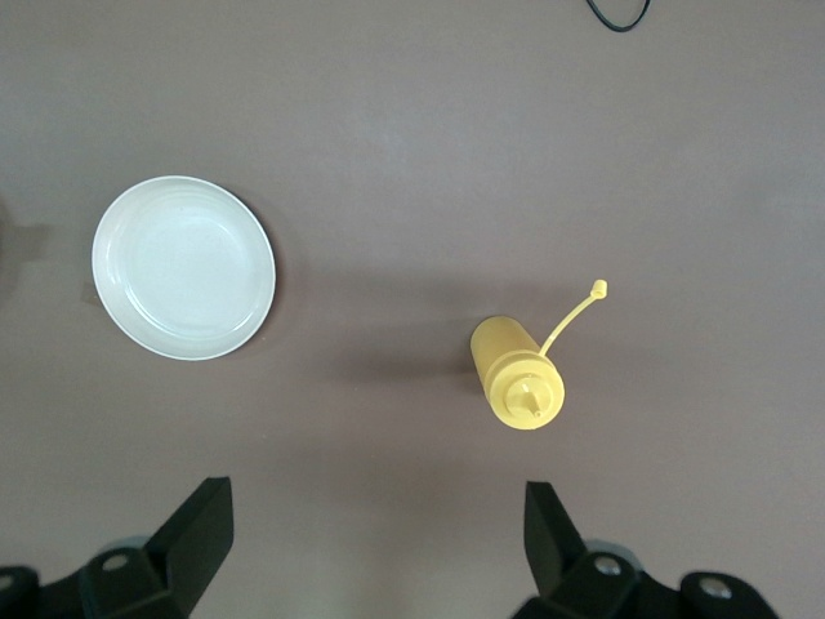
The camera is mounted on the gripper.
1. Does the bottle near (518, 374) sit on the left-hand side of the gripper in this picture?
No.
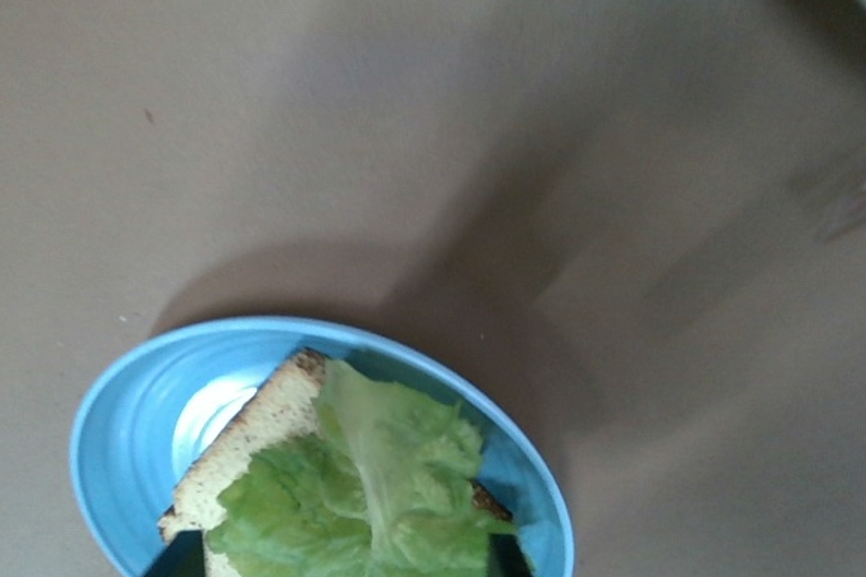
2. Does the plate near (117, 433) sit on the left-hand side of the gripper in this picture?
Yes.
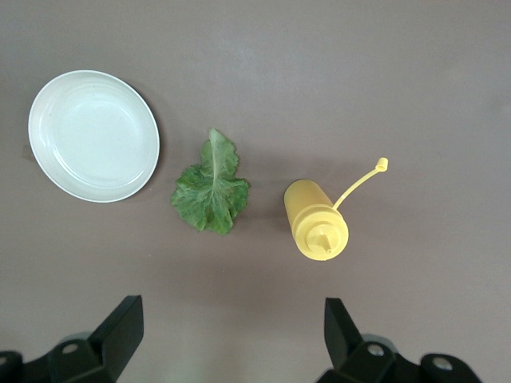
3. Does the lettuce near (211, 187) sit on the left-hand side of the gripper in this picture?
Yes.
